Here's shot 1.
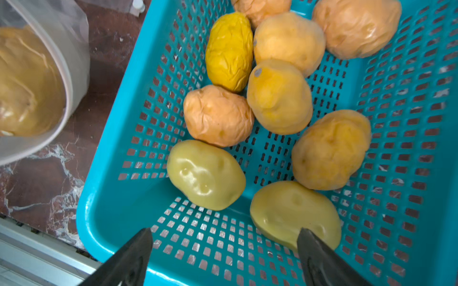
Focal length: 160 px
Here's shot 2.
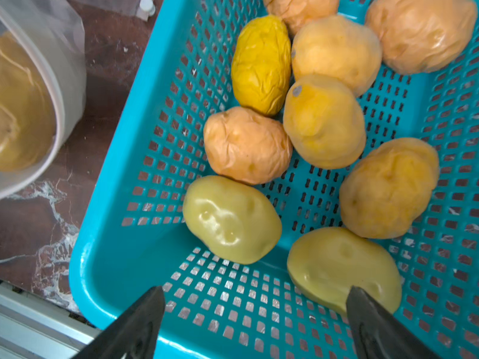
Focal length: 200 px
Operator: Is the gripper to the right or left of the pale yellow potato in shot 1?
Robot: Left.
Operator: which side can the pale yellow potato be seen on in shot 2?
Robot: Right.
